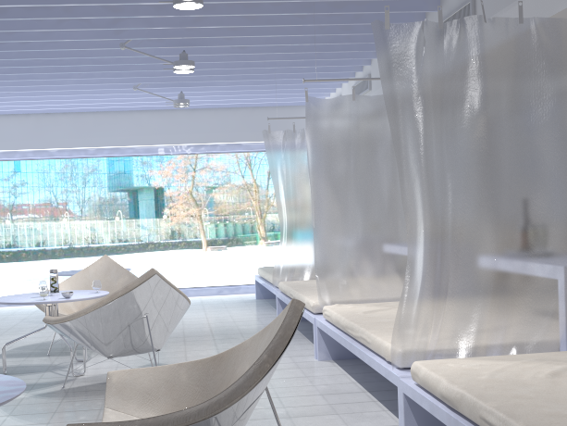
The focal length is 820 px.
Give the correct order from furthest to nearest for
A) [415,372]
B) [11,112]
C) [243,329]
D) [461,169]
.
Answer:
1. [11,112]
2. [243,329]
3. [461,169]
4. [415,372]

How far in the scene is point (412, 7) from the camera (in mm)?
5997

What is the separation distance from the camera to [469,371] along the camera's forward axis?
318cm

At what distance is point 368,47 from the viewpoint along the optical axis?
739 centimetres

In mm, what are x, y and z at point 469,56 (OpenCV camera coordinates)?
(812, -680, 3651)

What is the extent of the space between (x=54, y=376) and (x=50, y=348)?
0.97 meters

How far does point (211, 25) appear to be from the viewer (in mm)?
6154

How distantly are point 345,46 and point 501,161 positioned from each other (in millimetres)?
3914

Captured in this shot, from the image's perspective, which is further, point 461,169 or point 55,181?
point 55,181

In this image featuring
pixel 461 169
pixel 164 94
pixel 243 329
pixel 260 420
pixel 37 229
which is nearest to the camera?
pixel 461 169

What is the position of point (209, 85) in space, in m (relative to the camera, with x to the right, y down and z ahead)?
(-0.80, -1.37, 8.95)

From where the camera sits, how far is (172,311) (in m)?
5.07

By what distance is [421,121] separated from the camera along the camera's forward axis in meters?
3.60

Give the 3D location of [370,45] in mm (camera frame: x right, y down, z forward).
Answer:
(770, -1478, 7388)

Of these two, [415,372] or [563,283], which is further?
[563,283]

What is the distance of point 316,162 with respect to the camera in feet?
19.0

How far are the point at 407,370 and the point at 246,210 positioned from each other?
890 centimetres

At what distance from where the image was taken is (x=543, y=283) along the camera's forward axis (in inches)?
146

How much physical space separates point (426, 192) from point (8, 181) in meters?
9.72

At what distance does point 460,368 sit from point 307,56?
4879 mm

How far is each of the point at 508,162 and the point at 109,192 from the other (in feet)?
30.6

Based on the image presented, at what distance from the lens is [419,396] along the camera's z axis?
10.9 feet

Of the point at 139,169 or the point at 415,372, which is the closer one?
the point at 415,372
